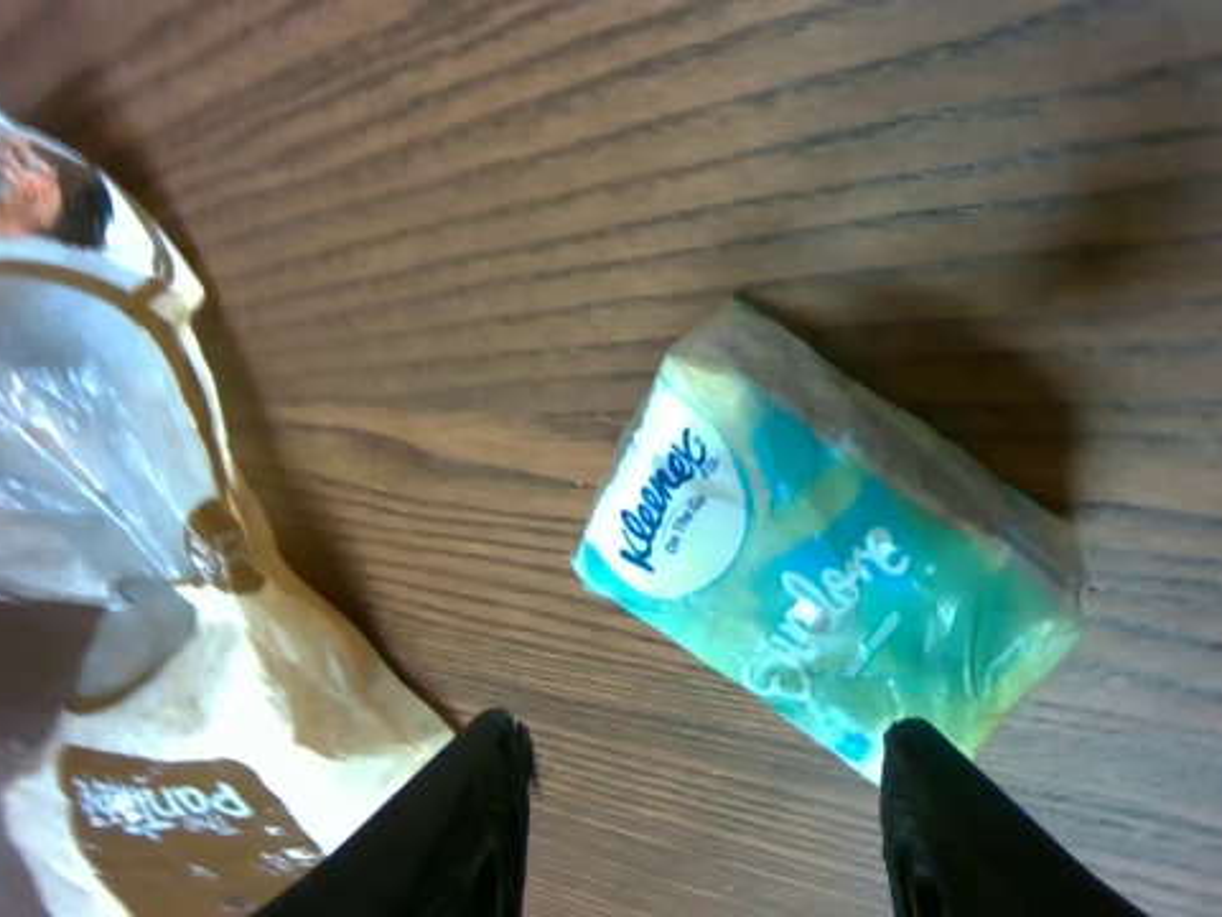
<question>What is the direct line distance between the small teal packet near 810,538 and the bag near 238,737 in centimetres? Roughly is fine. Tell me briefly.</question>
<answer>About 16 cm apart.</answer>
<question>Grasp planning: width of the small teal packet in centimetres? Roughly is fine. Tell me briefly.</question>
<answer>Roughly 5 cm.</answer>
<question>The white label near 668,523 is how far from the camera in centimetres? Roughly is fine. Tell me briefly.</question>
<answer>I'd say 13 cm.</answer>
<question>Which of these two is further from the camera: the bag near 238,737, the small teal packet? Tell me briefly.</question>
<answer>The bag sits farther back.</answer>
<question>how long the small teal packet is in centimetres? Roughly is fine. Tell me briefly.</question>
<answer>Looks like 7 cm.</answer>
